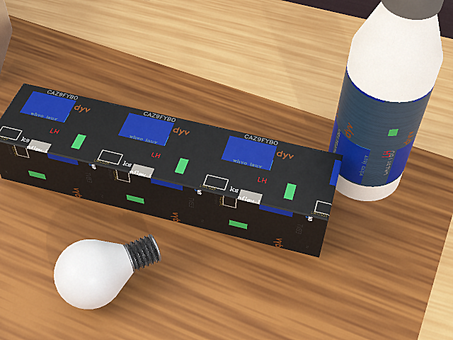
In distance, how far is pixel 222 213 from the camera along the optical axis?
39.8cm

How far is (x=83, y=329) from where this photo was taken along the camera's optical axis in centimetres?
37.4

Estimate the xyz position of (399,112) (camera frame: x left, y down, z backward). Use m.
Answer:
(-0.092, -0.030, -0.370)

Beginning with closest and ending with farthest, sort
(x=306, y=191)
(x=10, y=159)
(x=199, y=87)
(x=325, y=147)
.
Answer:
(x=306, y=191) < (x=10, y=159) < (x=325, y=147) < (x=199, y=87)

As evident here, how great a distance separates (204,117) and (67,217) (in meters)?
0.12

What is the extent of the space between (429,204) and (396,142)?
64mm

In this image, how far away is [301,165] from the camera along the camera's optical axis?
1.306 feet

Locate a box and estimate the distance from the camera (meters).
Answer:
(170, 168), 0.395 meters

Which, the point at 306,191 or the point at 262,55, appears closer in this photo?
the point at 306,191

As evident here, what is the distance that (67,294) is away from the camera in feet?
1.18

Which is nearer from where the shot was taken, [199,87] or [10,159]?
[10,159]

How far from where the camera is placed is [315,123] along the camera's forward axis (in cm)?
47.2

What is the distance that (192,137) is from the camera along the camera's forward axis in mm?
409

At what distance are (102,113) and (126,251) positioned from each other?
9.3 centimetres

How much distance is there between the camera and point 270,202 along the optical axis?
38.1 cm

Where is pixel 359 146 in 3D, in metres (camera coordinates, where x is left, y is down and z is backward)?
(-0.077, -0.013, -0.397)

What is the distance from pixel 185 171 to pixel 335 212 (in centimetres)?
10.0

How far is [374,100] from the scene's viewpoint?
36.7 cm
